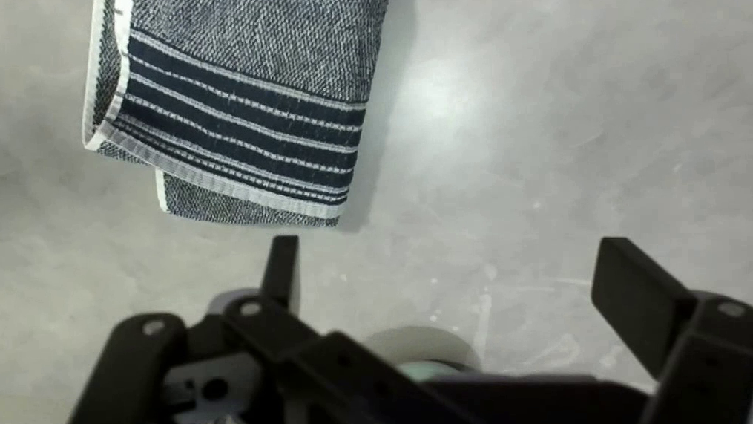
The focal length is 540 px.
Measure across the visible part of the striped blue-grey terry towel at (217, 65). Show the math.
True size ~ 23.8 cm
Edge pixels: (89, 55), (372, 79)
Size in pixels = sqrt((372 - 89)**2 + (79 - 55)**2) = 284 px
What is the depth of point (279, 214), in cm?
51.2
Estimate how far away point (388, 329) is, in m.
0.620
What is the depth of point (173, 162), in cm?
45.0
